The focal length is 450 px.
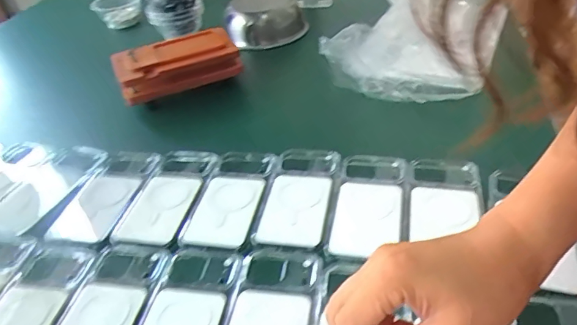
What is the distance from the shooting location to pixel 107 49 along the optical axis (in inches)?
41.56

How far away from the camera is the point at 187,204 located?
21.35 inches

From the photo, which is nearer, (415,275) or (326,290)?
(415,275)

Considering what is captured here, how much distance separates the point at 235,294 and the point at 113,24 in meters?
0.81

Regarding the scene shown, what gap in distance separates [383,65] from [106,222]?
1.623ft

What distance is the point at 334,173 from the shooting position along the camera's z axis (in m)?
0.56

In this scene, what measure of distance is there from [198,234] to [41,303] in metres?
0.17

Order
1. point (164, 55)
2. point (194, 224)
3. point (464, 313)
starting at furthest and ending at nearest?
point (164, 55)
point (194, 224)
point (464, 313)

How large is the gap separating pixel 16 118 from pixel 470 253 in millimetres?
1267

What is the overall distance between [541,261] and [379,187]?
0.29 m

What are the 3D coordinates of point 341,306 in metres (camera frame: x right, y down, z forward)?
(0.031, 0.084, 0.262)

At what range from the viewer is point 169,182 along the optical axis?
58.0 cm

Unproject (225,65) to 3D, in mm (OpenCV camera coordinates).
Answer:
(-105, -161, 748)

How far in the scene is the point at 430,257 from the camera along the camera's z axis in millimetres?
242

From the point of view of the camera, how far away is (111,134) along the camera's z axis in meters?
1.24

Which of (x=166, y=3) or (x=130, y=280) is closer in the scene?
(x=130, y=280)

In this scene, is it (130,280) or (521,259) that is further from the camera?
(130,280)

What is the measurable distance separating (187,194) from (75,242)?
136 mm

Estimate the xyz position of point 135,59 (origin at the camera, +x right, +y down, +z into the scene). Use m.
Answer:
(-0.246, -0.166, 0.726)

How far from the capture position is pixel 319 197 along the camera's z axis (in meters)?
0.53

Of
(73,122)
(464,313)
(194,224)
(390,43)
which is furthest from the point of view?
(73,122)

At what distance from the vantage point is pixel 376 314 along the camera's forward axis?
24.5 cm

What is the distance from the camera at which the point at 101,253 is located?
49.3cm
